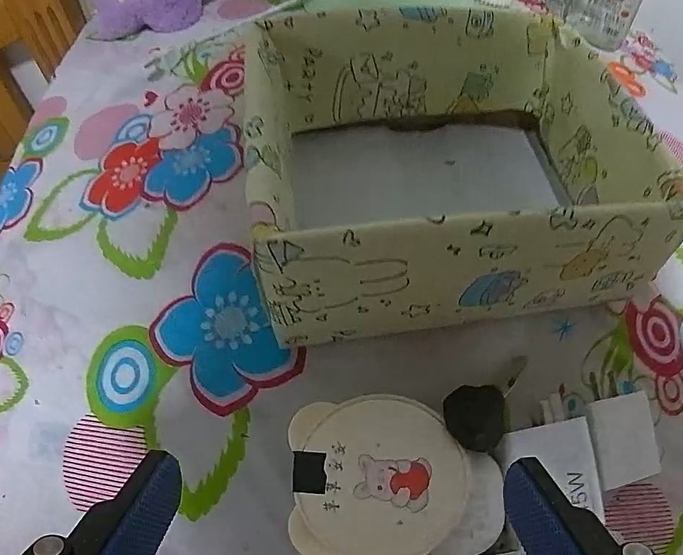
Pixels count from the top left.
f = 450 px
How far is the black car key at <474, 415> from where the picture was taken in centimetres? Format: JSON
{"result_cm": 18.4}
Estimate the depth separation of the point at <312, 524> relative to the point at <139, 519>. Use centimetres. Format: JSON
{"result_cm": 7.9}
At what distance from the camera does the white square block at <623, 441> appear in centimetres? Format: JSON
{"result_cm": 18.1}
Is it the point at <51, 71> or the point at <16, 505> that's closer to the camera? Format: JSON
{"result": "point at <16, 505>"}
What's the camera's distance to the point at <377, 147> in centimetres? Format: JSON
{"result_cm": 28.6}
